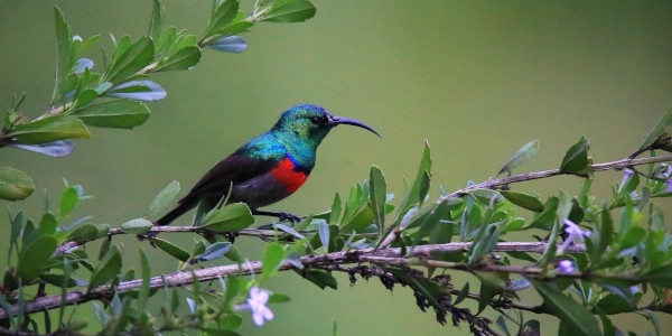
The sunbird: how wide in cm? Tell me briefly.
I'd estimate 4.4 centimeters.
